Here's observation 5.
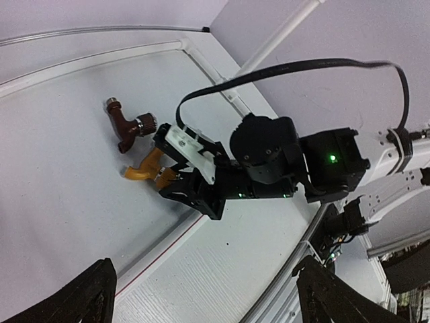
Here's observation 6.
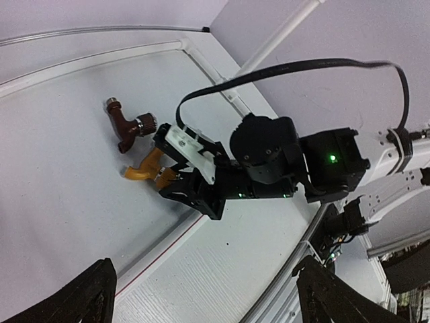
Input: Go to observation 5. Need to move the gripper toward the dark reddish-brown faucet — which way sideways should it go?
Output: left
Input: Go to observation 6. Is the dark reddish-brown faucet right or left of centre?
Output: left
